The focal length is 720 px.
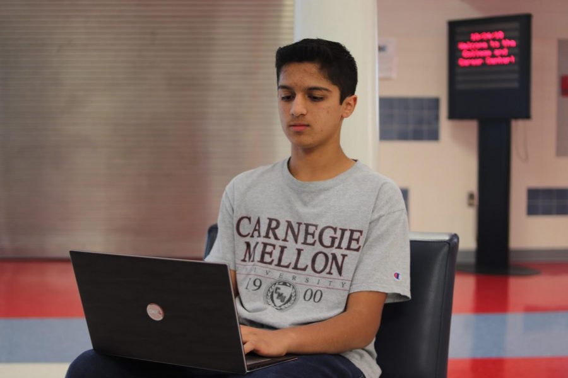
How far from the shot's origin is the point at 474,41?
18.7ft

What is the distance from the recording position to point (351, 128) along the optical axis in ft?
8.82

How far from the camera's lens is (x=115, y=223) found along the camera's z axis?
20.7 ft

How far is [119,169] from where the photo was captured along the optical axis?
6.29m

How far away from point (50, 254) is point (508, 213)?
12.9ft

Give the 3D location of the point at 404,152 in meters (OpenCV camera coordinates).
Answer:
(1.04, -0.32, 6.13)

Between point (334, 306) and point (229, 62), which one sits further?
point (229, 62)

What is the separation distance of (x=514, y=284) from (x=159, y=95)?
332cm

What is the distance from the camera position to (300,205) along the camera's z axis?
157 centimetres

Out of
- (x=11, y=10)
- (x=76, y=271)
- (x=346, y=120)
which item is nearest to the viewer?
(x=76, y=271)

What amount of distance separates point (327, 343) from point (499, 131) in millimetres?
4692

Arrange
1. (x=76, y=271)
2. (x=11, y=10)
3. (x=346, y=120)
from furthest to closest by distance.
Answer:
1. (x=11, y=10)
2. (x=346, y=120)
3. (x=76, y=271)

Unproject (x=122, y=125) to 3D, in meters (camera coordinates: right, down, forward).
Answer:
(-1.41, -0.56, 6.26)

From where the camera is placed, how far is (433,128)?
6.12 meters

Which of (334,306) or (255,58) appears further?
(255,58)

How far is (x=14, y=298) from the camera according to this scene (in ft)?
15.1

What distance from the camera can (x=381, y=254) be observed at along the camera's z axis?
4.83 feet

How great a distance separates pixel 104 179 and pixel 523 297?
3619mm

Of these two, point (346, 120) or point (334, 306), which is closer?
point (334, 306)

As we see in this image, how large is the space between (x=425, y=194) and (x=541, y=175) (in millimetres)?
1019

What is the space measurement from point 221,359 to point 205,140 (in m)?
5.16

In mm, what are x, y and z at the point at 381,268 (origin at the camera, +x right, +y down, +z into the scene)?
(200, 164, 1467)

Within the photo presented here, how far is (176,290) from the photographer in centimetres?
123
